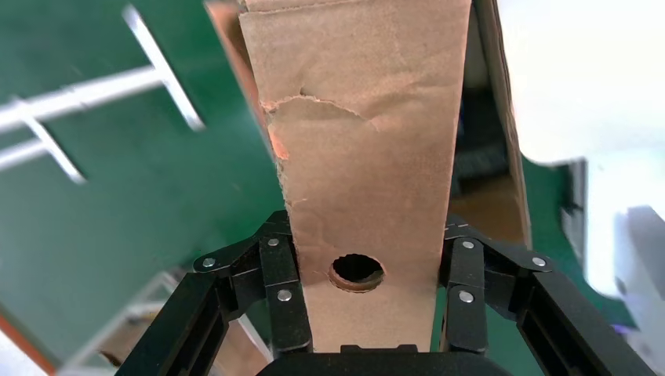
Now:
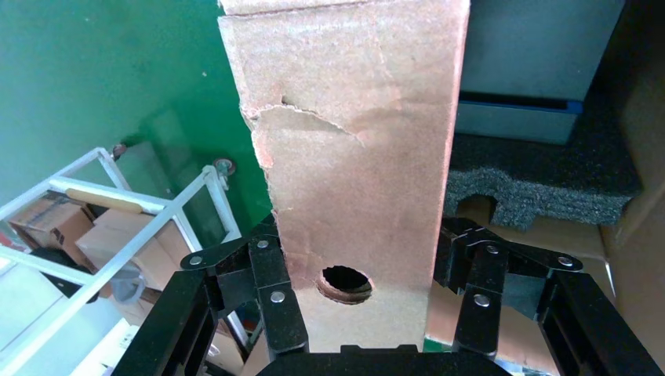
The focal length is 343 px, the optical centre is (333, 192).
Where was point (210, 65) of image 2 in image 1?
[233, 182]
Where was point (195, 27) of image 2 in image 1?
[217, 158]
